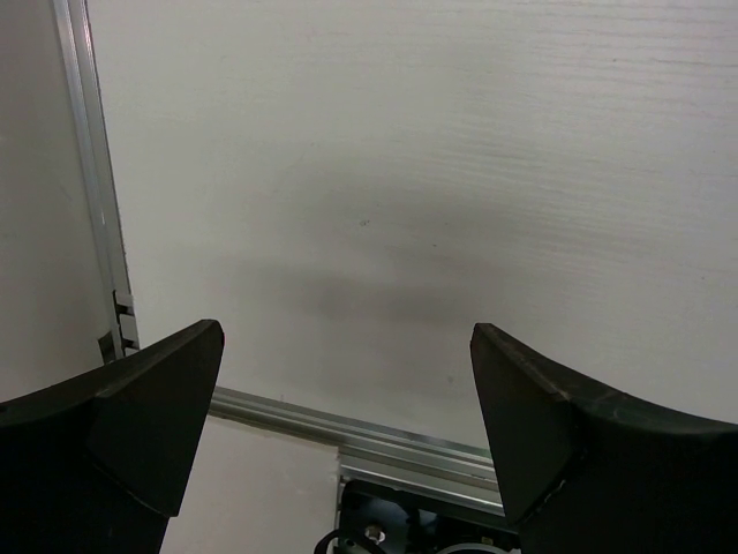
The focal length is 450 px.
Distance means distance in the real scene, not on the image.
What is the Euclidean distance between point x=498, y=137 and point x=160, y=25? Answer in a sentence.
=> The 3D distance between point x=498, y=137 and point x=160, y=25 comes to 17.7 centimeters.
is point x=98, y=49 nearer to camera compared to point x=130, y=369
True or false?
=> false
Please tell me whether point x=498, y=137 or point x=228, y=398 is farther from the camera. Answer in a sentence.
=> Between point x=498, y=137 and point x=228, y=398, the one lying at greater depth is point x=228, y=398.
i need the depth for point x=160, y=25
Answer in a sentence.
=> Seen from the camera, point x=160, y=25 lies at a depth of 22.5 centimeters.
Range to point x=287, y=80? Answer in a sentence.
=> From where the picture was taken, point x=287, y=80 is about 22.1 centimeters away.
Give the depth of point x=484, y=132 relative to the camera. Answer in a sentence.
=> The distance between the lens and point x=484, y=132 is 20.8 centimeters.
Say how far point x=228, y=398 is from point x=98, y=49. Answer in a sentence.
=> From point x=228, y=398 to point x=98, y=49 it is 22.7 centimeters.
